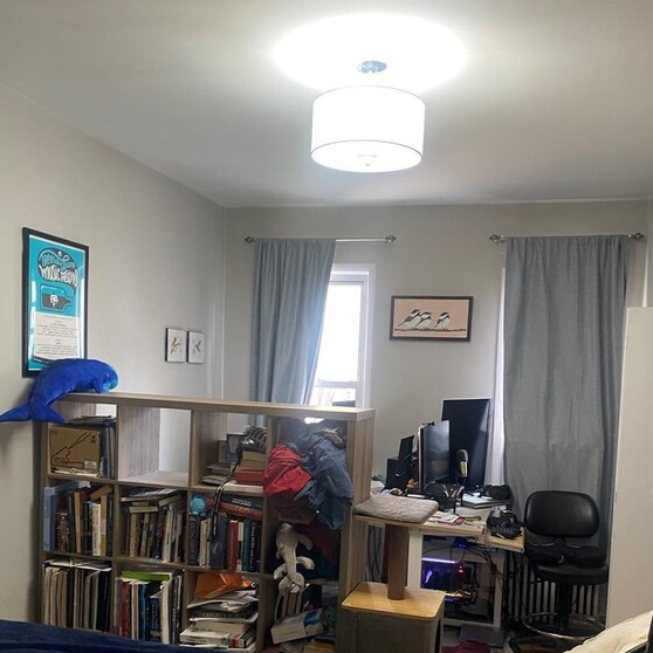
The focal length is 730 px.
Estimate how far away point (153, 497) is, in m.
3.35
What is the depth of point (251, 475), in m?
3.23
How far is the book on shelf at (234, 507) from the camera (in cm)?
320.3
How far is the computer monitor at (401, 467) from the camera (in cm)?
459.4
